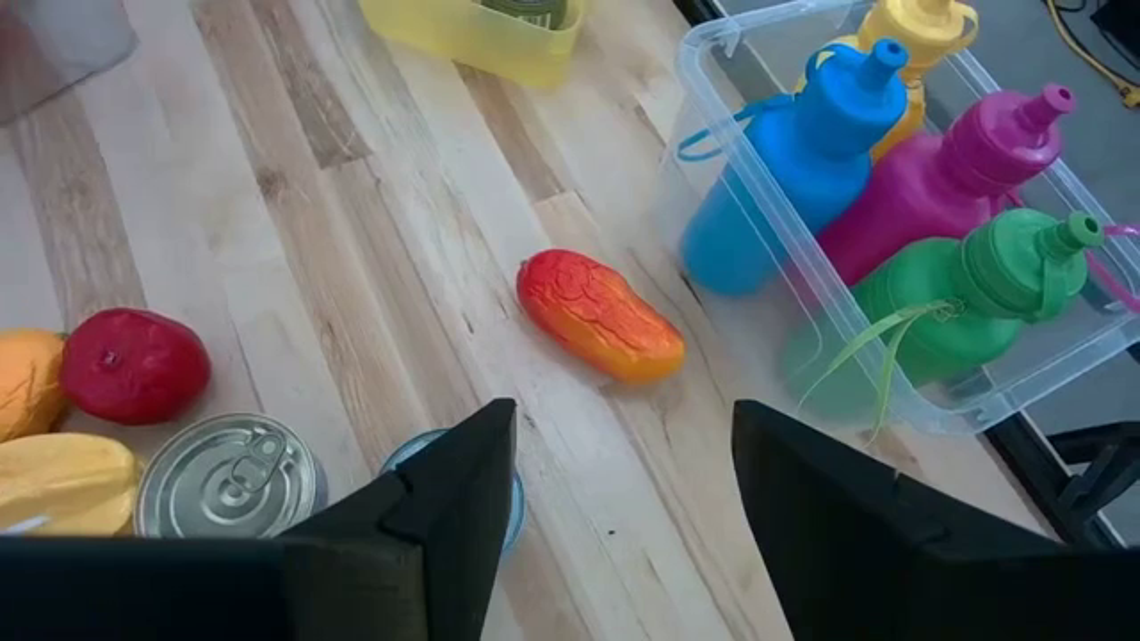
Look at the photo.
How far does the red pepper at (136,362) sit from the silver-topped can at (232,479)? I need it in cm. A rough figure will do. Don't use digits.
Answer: Eight centimetres.
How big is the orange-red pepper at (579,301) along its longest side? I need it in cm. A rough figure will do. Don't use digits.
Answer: Eleven centimetres.
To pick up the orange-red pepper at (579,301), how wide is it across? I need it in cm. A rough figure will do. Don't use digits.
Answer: Six centimetres.
